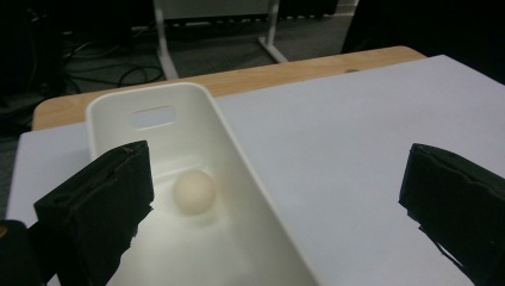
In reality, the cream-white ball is 4 cm wide.
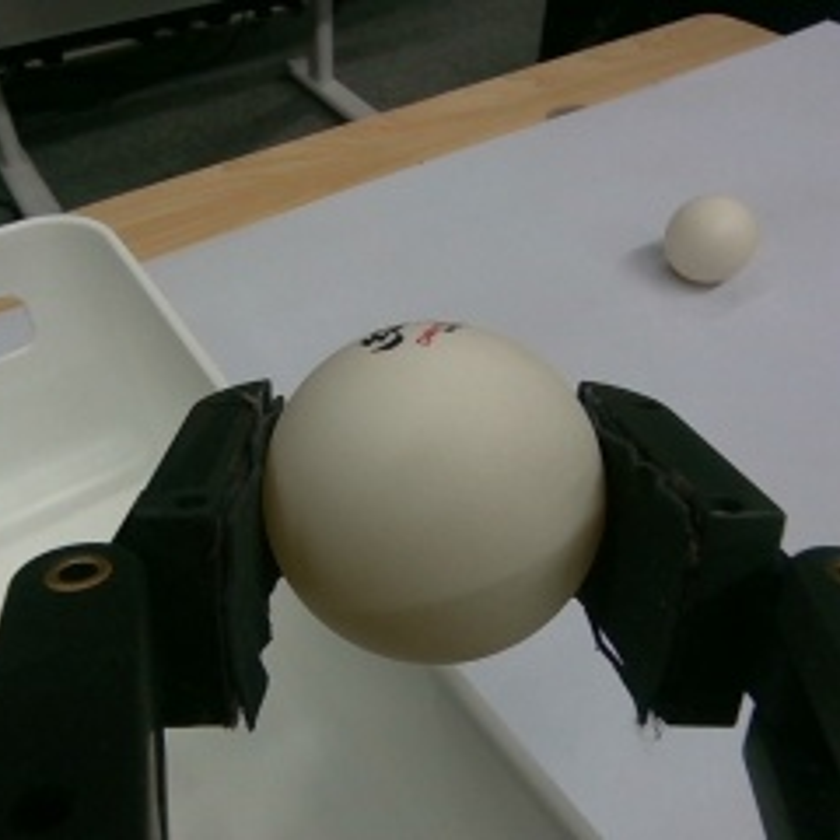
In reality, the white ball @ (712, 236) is 4 cm wide.
